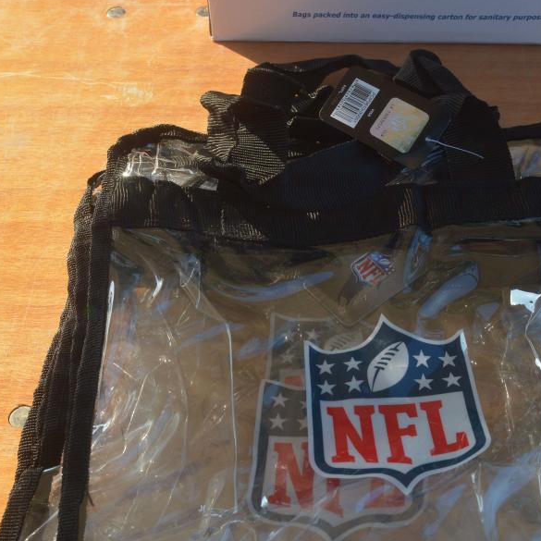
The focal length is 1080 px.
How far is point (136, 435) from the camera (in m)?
0.484
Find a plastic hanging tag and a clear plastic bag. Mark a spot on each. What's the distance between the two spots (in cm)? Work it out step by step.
Plastic hanging tag: at (385, 116), depth: about 53.0 cm
Clear plastic bag: at (468, 523), depth: about 46.7 cm
Offset across the image: about 19.3 cm
Depth offset = 53.0 - 46.7 = 6.3 cm
Total distance = sqrt(offset across the image^2 + depth offset^2) = sqrt(19.3^2 + 6.3^2) = 20.3 cm
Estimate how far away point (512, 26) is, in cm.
63.3
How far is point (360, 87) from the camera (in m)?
0.538
